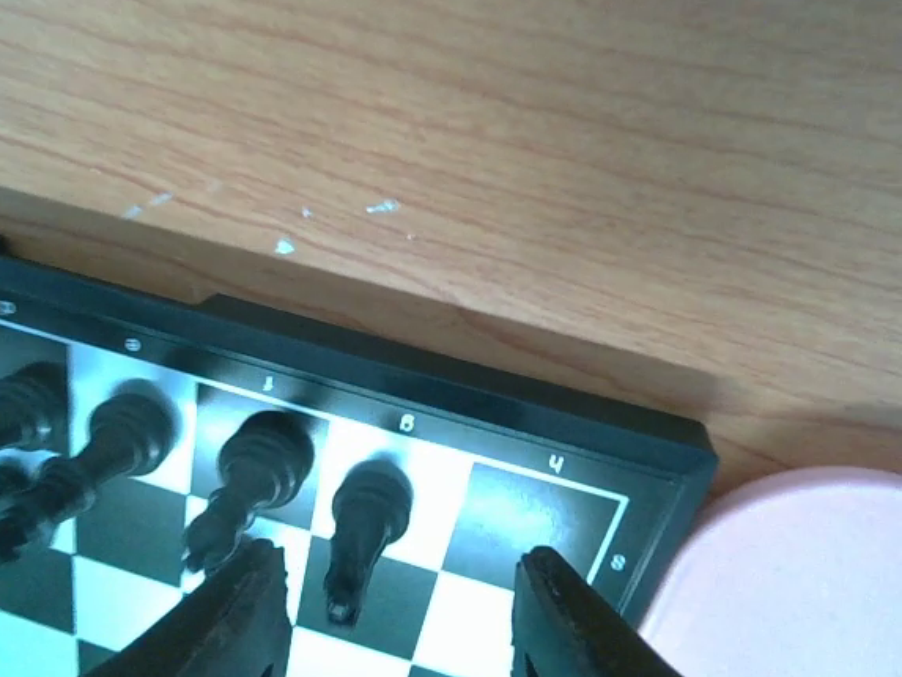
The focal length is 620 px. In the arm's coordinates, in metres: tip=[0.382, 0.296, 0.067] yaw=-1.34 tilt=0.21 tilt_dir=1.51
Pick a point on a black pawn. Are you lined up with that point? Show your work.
Black pawn: pixel (372, 503)
Going straight down, the gripper lands at: (444, 450)
Gap right in the image ≈ -0.014 m
Gap up in the image ≈ -0.010 m
Image right, in the arm's axes = (cos(yaw), sin(yaw)) = (cos(-1.34), sin(-1.34)) = (0.229, -0.973)
Image up, in the arm's axes = (-sin(yaw), cos(yaw)) = (0.973, 0.229)
Move = gap right × image right + gap up × image up = -0.014 × (0.229, -0.973) + (-0.010) × (0.973, 0.229) = (-0.013, 0.011) m
Goal = tip + move = (0.382, 0.296) + (-0.013, 0.011) = (0.369, 0.307) m
Length of the move = √((-0.013)² + 0.011²) = 0.017 m
Lined up (within 0.02 m)? 0.017 < 0.02, so yes
